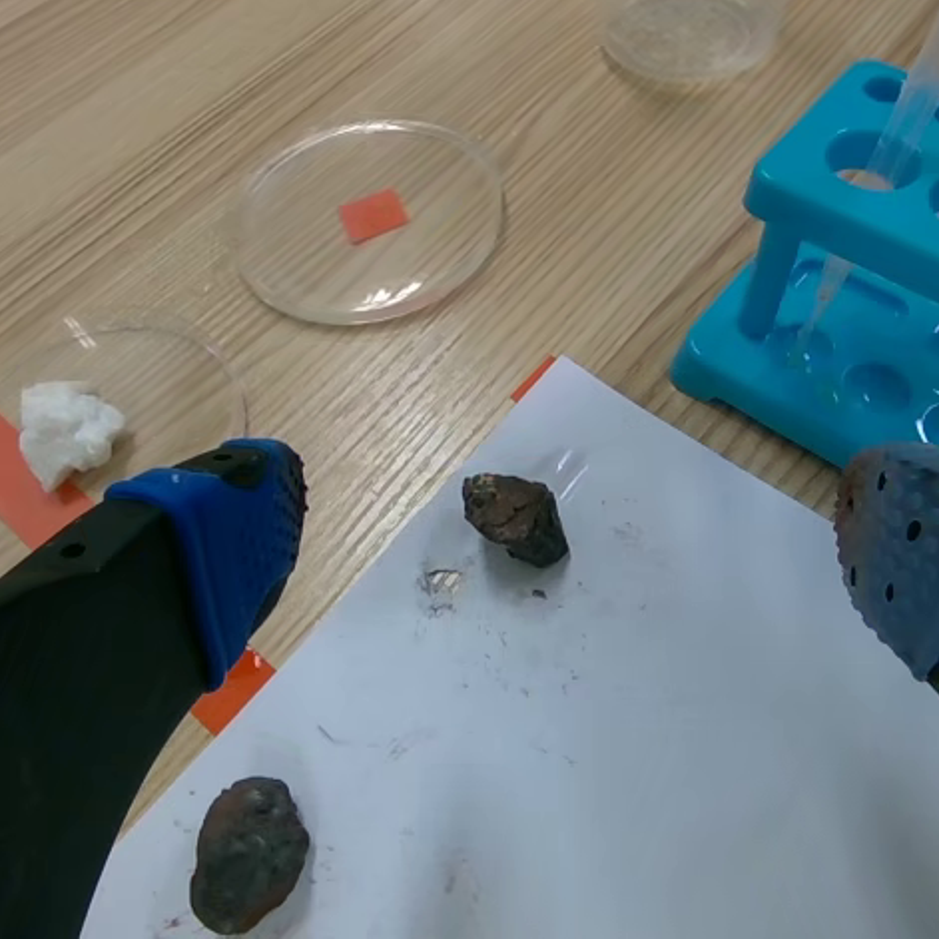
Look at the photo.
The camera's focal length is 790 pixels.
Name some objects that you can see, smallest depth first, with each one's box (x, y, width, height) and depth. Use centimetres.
dark brown rock: [189, 778, 120, 157], 15.2 cm
dark brown rock: [463, 474, 105, 94], 18.3 cm
white cotton ball: [20, 381, 106, 111], 21.4 cm
clear petri dish: [235, 120, 269, 205], 26.3 cm

